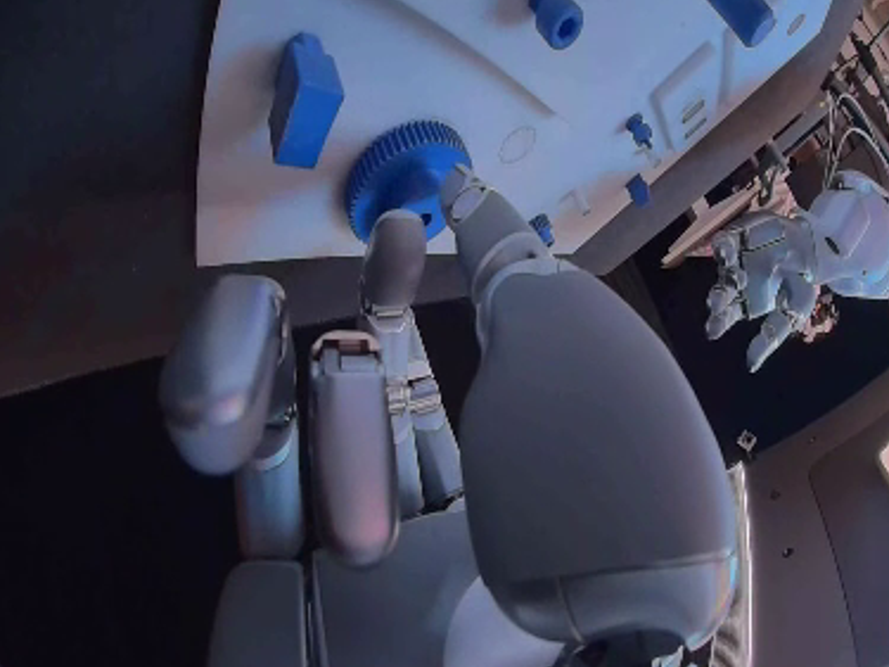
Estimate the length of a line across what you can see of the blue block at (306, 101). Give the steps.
Physical size: about 3.1 cm
Endpoints: (297, 168), (315, 36)
Apparent size = sqrt((315 - 297)^2 + (168 - 36)^2) = 133 px
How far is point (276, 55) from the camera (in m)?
0.068
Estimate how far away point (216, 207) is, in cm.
9.5
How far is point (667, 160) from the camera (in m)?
0.282
